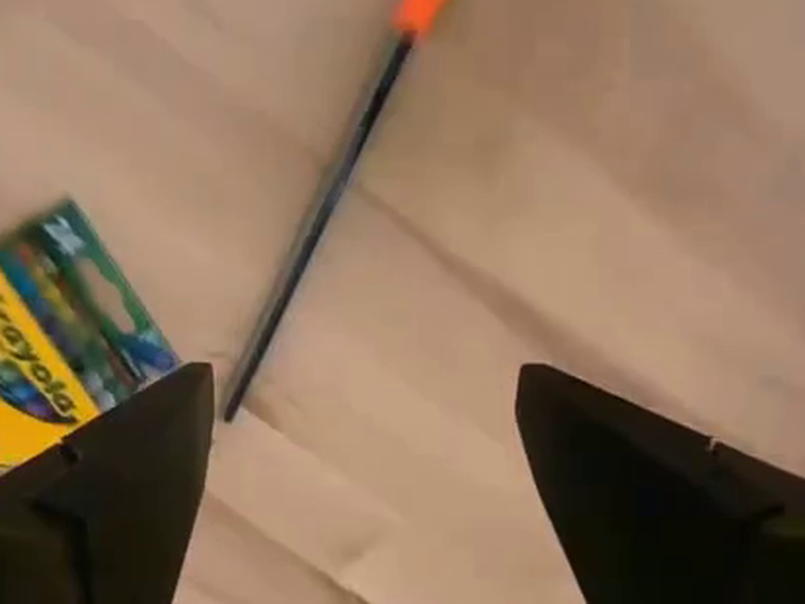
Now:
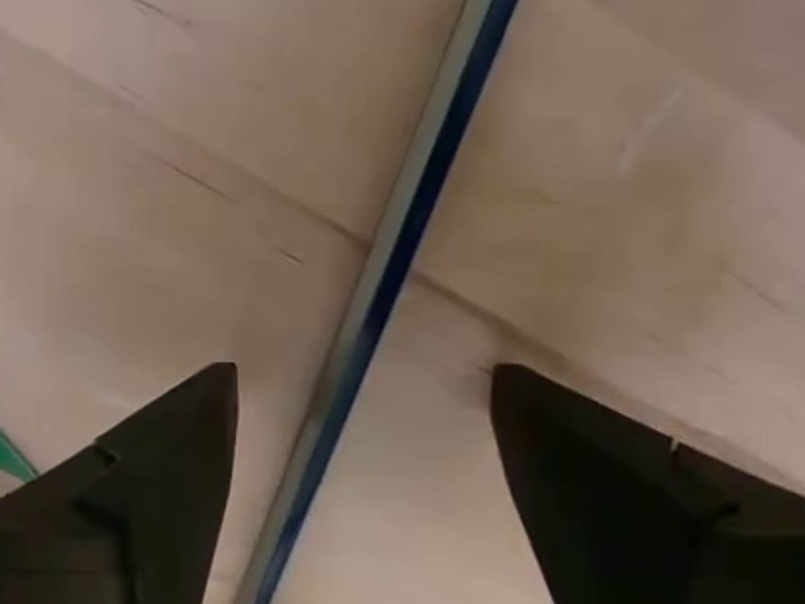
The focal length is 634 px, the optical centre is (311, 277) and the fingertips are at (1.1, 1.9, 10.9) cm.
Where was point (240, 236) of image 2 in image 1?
[264, 165]
